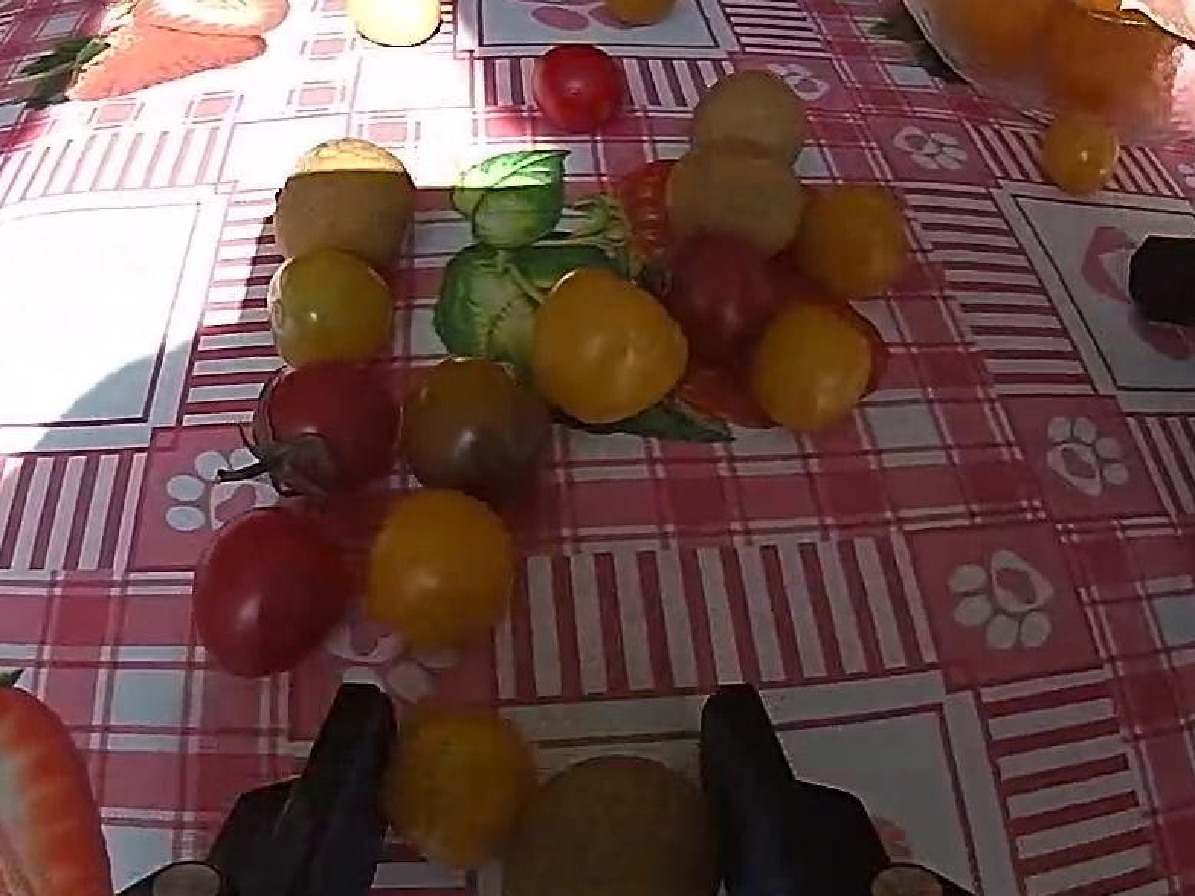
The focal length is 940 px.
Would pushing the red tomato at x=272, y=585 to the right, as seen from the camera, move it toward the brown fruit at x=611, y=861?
yes
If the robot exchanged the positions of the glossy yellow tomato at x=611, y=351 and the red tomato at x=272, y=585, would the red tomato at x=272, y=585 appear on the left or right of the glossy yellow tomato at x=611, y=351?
right
